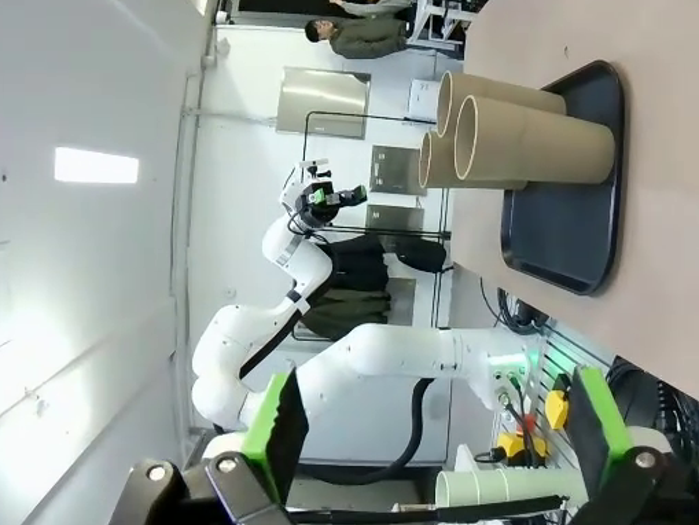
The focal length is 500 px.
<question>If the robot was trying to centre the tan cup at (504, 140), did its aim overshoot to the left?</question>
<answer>yes</answer>
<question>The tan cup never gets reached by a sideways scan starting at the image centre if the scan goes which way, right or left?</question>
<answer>left</answer>
